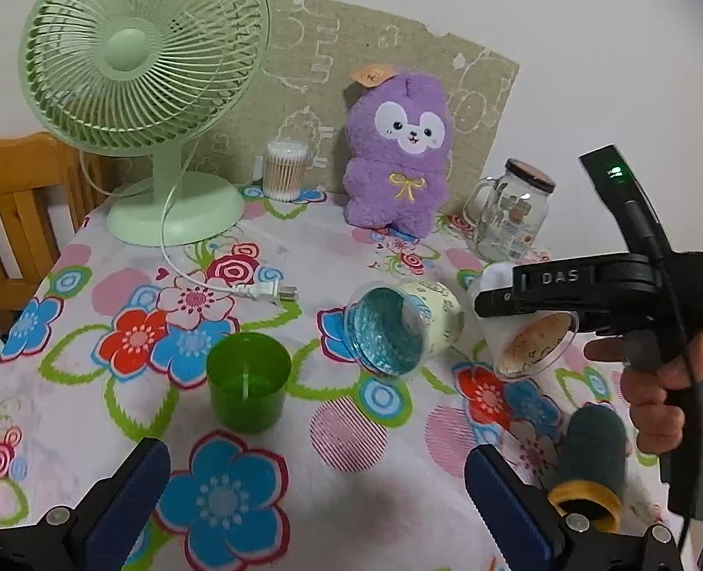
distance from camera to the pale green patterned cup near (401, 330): 28.4 cm
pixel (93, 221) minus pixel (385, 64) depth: -6.3 cm
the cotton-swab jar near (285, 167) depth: 44.3 cm
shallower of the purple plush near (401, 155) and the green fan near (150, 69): The green fan
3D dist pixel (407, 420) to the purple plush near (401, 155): 30.3 cm
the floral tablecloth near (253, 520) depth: 16.7 cm
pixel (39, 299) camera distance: 24.7 cm
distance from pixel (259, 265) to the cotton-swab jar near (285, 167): 16.4 cm
